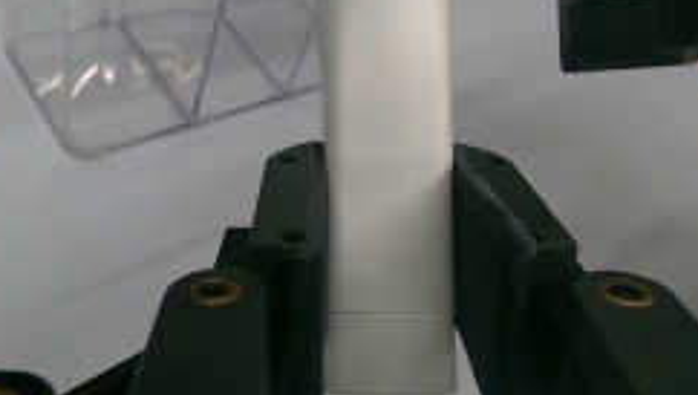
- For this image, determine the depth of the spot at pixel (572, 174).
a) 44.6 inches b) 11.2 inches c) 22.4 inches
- b
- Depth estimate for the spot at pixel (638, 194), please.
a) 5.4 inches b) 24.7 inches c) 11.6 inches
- c
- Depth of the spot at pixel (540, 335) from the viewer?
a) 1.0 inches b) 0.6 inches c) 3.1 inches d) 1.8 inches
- c
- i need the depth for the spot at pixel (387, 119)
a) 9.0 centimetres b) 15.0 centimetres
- a
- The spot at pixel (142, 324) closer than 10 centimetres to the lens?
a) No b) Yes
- a
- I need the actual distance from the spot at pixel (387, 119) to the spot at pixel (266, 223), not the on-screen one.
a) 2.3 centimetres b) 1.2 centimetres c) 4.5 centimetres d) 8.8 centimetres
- a
